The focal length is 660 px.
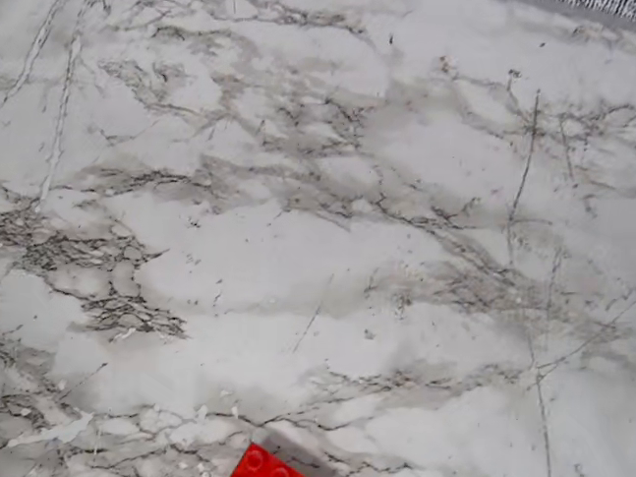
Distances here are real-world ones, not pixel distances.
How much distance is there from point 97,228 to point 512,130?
291 mm

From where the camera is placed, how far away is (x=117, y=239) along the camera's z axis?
44.0 cm

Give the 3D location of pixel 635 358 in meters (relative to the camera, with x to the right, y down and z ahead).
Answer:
(0.190, 0.067, 0.385)

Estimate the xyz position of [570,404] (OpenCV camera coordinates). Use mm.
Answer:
(147, 90, 375)

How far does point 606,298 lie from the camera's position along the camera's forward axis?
1.322 feet

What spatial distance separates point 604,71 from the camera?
481mm

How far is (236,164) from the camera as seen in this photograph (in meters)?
0.46

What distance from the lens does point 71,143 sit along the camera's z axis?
477 millimetres

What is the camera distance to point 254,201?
0.45m

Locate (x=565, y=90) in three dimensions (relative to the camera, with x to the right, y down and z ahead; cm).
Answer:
(18.0, -10.0, 47.4)

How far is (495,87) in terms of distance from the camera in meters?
0.48

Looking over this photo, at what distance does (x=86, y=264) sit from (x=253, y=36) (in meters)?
0.21

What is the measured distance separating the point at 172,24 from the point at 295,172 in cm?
16.4

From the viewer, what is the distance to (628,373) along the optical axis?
0.38 meters

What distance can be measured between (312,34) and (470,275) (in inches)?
8.59

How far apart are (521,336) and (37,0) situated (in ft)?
1.45

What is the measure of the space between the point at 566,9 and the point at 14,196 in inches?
16.81

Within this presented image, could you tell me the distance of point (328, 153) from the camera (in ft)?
1.51
